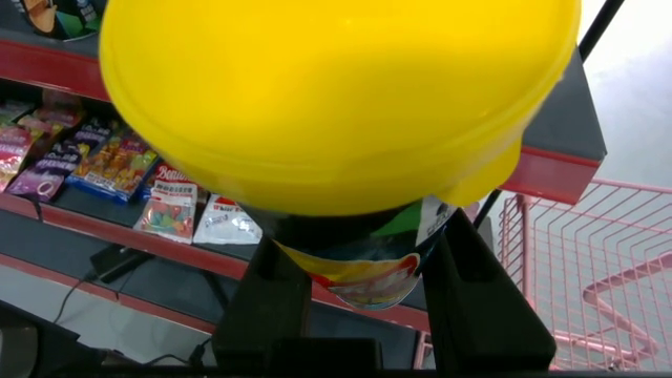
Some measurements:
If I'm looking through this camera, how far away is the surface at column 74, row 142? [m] 0.807 meters
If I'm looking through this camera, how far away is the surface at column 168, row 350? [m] 0.985 meters
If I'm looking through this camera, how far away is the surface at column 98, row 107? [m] 0.873 meters
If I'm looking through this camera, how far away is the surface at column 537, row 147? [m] 0.271 meters
